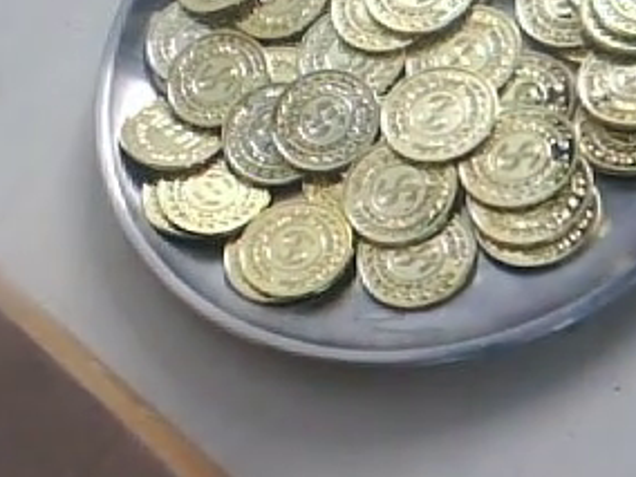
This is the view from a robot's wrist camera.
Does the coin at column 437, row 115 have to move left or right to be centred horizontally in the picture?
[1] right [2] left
[2] left
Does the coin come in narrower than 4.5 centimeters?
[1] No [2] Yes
[2] Yes
